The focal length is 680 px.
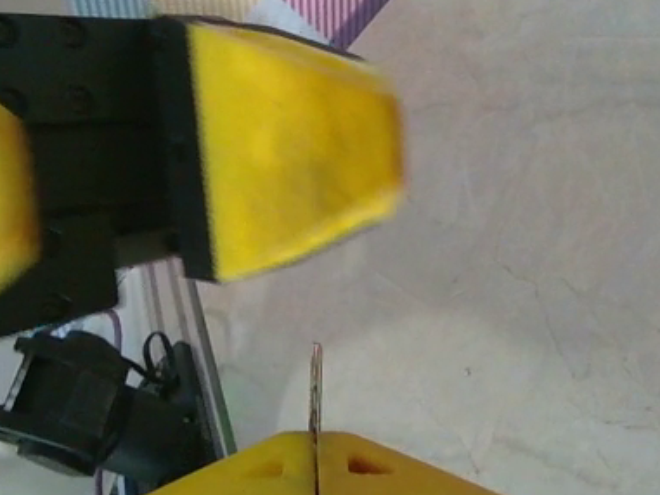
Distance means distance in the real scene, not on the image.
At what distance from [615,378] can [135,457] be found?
33.2 centimetres

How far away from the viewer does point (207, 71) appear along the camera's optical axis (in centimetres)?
14.6

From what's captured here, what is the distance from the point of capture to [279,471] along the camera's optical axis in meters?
0.082

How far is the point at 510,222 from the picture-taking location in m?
0.409

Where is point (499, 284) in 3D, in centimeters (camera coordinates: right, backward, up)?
(9.7, -39.4, -2.1)

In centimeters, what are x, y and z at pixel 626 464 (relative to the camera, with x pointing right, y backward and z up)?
(12.7, -30.0, -9.3)

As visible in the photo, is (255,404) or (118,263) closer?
(118,263)

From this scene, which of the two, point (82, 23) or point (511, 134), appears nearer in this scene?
point (82, 23)

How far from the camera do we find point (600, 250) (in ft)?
1.169

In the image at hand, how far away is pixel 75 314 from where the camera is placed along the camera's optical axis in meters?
0.152

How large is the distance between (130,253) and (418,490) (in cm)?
11.6

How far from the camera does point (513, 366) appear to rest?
0.363 m

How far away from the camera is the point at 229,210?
14.9 centimetres

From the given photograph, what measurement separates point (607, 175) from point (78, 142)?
305 millimetres

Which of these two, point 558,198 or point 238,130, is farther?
point 558,198

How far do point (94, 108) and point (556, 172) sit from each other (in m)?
0.312

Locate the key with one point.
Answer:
(317, 393)

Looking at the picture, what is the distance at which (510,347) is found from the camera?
369 millimetres
